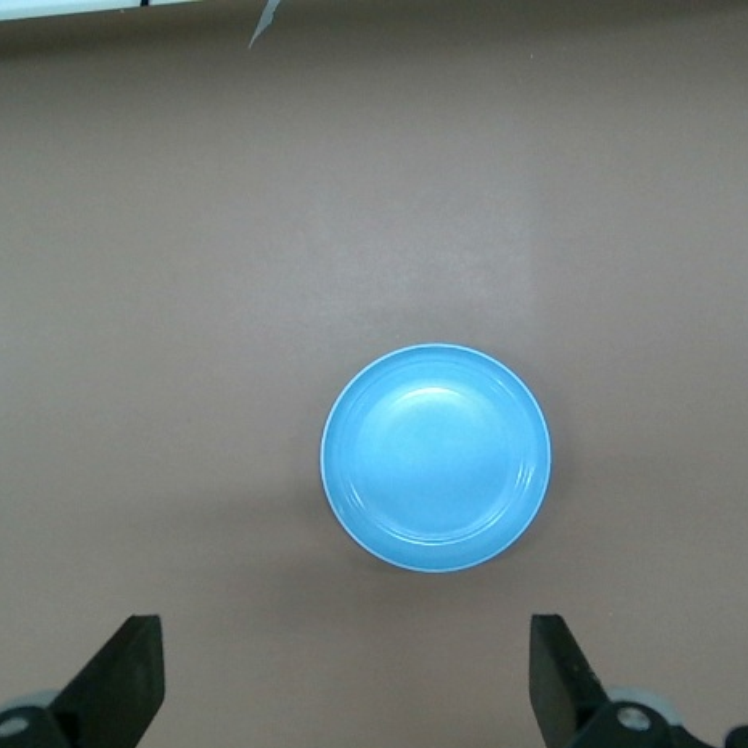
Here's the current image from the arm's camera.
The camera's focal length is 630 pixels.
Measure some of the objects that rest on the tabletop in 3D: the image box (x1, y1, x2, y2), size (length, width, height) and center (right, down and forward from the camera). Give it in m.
blue plate: [320, 344, 552, 573]; [0.193, 0.191, 0.019]; [0.053, 0.073, 0.543] m

